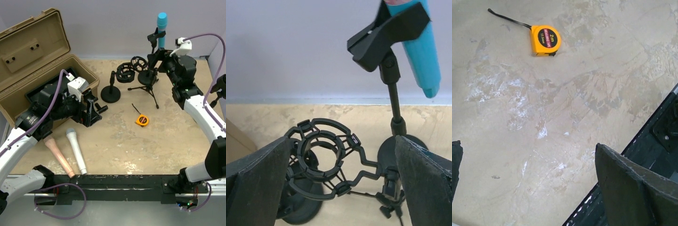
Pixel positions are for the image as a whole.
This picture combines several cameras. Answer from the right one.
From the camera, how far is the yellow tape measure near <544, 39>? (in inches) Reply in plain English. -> From where the picture was taken, the yellow tape measure near <544, 39> is about 17.1 inches away.
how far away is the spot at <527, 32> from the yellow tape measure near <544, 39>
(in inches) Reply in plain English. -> Going straight from the yellow tape measure near <544, 39> to the spot at <527, 32> covers 1.6 inches.
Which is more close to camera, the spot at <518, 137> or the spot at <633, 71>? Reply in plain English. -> For the spot at <518, 137> versus the spot at <633, 71>, closer to the camera is the spot at <518, 137>.
